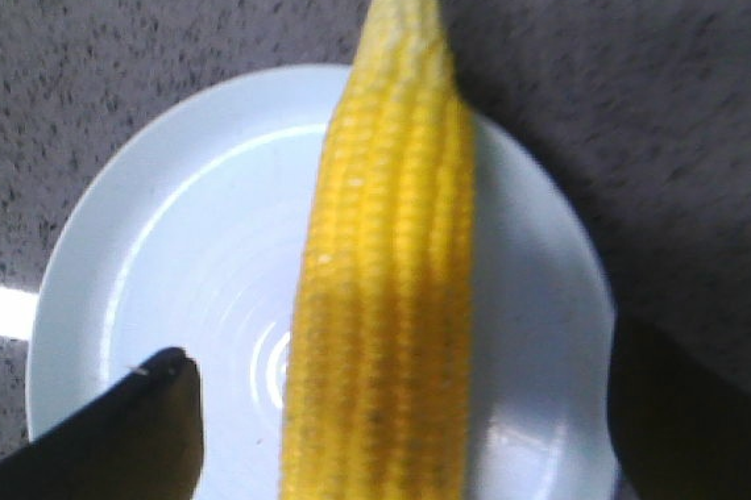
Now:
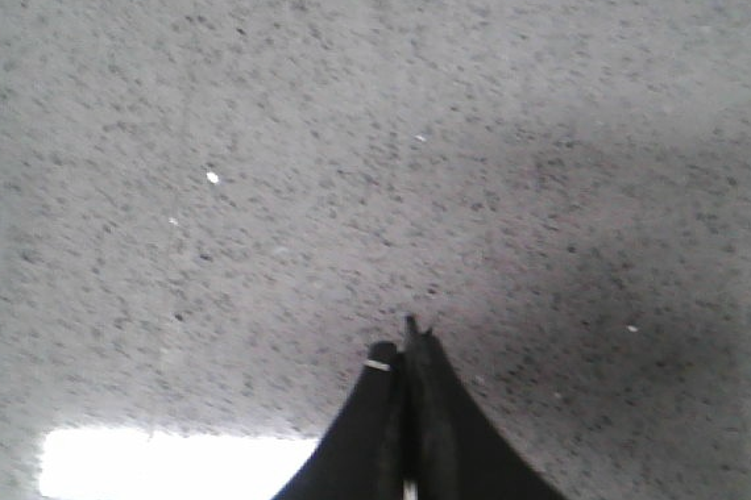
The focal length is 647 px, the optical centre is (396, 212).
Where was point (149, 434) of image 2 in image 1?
out of view
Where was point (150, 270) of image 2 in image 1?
out of view
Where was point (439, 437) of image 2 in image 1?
on the gripper
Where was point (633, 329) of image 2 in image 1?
out of view
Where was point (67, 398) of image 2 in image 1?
out of view
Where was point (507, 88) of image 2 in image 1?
out of view
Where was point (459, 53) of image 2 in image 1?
out of view
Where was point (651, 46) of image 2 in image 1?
out of view
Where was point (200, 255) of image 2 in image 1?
out of view
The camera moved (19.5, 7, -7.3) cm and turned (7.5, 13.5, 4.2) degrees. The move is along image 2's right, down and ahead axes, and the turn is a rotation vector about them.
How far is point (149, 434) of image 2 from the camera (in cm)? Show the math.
Same point in image 1: out of view, so can't triangulate
Depth ≈ 24.1 cm
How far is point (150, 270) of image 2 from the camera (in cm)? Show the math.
Same point in image 1: out of view, so can't triangulate
Depth ≈ 25.3 cm
